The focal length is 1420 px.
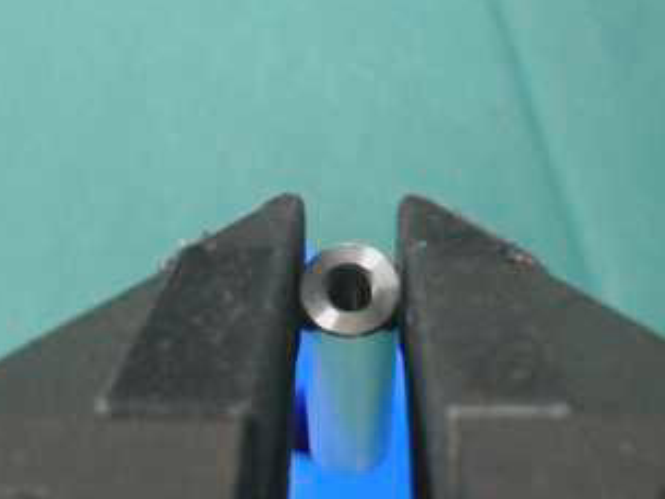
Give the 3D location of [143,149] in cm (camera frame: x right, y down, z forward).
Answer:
(-4.1, -2.2, 31.0)

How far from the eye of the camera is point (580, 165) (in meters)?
0.307

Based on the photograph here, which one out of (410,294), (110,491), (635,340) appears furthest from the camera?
(410,294)

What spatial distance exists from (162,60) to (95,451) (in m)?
0.240

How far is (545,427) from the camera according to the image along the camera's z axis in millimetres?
95

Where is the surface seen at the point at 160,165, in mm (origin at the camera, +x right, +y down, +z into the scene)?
(-37, -18, 308)

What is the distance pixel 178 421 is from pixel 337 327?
0.145 ft

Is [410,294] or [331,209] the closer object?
[410,294]

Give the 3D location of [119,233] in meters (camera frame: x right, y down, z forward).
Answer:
(-0.045, -0.003, 0.300)

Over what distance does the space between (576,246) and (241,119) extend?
0.257 ft

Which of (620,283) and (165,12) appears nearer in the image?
(620,283)

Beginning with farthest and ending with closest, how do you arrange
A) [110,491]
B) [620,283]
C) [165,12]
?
1. [165,12]
2. [620,283]
3. [110,491]

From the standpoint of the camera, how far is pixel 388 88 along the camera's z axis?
31.8 cm

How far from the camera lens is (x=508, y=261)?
128mm

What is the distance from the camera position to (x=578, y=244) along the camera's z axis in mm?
298

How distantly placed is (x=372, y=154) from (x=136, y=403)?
21.5 centimetres

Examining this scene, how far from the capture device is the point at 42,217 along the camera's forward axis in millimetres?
302

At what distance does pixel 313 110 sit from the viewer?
31.5 centimetres

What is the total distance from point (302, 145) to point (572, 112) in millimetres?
60

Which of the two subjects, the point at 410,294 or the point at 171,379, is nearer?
the point at 171,379

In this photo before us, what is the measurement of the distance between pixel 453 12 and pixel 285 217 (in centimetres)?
19.8

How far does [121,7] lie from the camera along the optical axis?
33.0 centimetres

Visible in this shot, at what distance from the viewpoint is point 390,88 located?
318 mm
